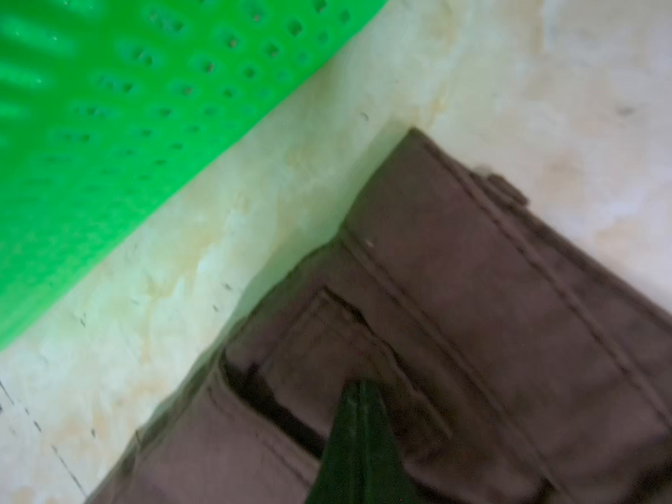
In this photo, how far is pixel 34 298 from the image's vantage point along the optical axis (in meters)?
0.139

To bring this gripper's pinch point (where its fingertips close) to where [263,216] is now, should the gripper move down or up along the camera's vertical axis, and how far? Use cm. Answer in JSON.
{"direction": "up", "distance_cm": 6.3}

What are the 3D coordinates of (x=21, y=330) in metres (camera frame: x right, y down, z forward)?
(-0.178, 0.042, 0.174)

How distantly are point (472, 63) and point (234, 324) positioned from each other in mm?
123

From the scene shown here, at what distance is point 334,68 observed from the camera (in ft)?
0.326

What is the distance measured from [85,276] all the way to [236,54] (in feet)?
0.485

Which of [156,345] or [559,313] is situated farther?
[156,345]

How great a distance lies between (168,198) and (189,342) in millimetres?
60

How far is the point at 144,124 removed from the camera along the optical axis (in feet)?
0.242

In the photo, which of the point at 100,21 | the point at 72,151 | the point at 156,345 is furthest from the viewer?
the point at 156,345

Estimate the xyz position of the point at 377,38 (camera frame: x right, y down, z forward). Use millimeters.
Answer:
(14, -67, 93)

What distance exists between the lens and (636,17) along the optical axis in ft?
0.221

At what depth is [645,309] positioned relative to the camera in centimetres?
6.4

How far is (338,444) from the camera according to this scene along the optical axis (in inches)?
2.71

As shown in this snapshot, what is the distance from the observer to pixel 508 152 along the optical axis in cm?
8.0

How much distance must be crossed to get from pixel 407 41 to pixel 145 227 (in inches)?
5.23

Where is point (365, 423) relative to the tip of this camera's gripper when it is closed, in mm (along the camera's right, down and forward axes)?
(0, -7, -21)

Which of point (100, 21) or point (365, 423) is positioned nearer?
point (100, 21)

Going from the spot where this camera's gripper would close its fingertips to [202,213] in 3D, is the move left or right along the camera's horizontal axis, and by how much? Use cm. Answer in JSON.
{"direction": "left", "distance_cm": 6.4}

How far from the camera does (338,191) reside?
0.101m

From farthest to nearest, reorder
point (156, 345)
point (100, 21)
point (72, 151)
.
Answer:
point (156, 345) > point (72, 151) > point (100, 21)

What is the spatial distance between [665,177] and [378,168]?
3.02 inches

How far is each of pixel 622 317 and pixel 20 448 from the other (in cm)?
30.5

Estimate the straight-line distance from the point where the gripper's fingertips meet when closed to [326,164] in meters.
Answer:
0.080

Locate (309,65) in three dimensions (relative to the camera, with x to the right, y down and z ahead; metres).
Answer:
(-0.008, -0.058, 0.094)

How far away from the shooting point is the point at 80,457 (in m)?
0.165

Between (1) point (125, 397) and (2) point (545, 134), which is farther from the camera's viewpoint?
(1) point (125, 397)
